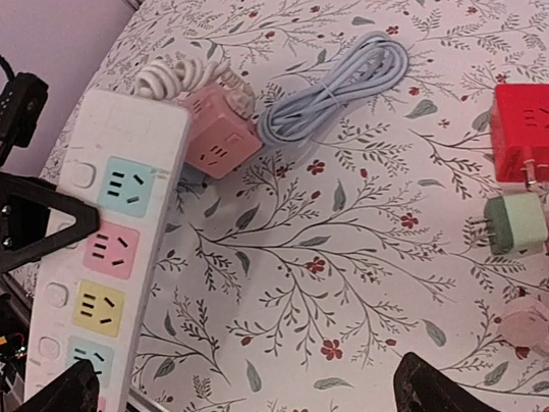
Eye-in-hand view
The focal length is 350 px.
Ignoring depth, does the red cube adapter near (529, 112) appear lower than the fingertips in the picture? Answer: no
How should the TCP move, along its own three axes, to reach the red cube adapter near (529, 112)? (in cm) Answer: 21.1cm to the right, then 6.8cm up, then 13.6cm forward
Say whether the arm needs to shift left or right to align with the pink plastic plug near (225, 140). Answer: left
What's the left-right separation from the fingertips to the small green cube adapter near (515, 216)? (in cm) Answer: 20.0cm to the right
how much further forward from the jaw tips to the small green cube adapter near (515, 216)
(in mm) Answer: roughly 113mm
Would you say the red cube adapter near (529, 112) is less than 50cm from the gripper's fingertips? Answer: yes
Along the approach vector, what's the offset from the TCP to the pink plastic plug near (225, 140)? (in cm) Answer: roughly 23.2cm
